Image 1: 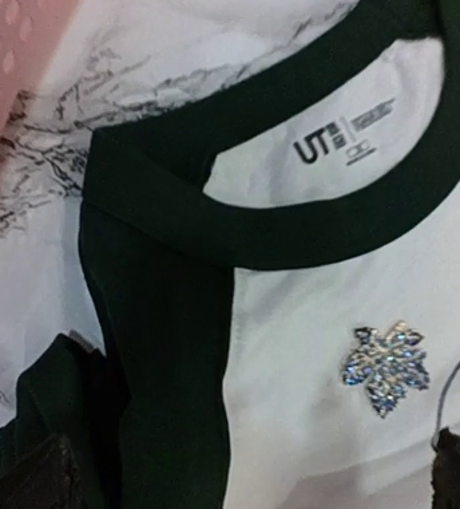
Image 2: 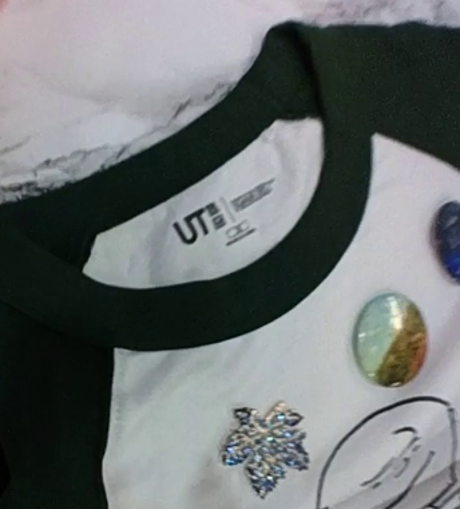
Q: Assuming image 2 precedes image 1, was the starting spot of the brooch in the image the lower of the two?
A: yes
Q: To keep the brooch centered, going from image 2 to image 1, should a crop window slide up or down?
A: up
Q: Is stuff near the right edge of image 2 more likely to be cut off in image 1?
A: yes
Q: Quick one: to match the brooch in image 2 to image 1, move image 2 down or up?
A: up
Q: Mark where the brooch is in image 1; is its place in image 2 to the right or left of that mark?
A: left
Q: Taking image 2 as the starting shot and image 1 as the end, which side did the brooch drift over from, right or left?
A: left
